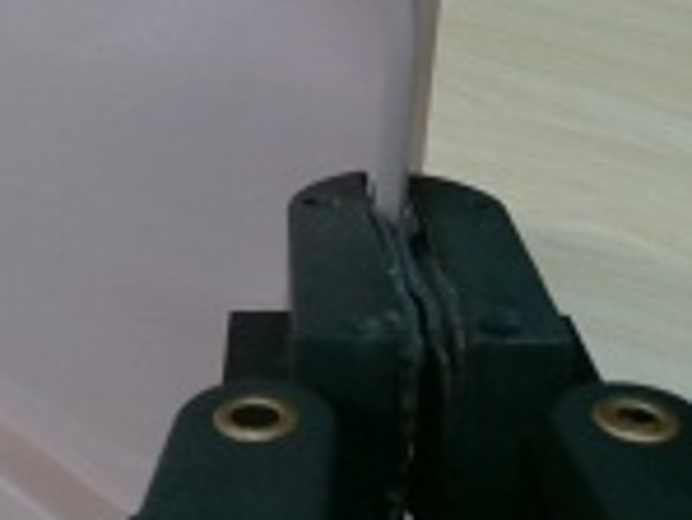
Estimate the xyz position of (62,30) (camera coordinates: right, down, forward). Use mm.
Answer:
(-43, -35, 149)

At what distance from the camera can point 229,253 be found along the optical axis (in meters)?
0.15

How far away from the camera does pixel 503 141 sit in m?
0.40

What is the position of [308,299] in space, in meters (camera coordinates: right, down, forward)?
(-0.003, 0.003, 0.082)

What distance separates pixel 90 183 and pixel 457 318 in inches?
3.89

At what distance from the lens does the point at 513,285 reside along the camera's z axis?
3.33 inches

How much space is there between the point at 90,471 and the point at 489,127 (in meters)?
0.25

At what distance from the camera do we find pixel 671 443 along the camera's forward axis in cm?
7.0

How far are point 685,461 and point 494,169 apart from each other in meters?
0.33

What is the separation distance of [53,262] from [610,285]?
0.760 feet

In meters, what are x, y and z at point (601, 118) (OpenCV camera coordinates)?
(0.099, -0.056, 0.397)

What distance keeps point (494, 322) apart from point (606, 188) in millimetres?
314

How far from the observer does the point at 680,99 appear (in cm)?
39.7

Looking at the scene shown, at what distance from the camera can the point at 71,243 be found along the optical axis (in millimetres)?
171

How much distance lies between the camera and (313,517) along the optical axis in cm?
6.2

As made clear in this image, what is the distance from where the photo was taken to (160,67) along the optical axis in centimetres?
14.2

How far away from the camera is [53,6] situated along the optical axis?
0.15 meters
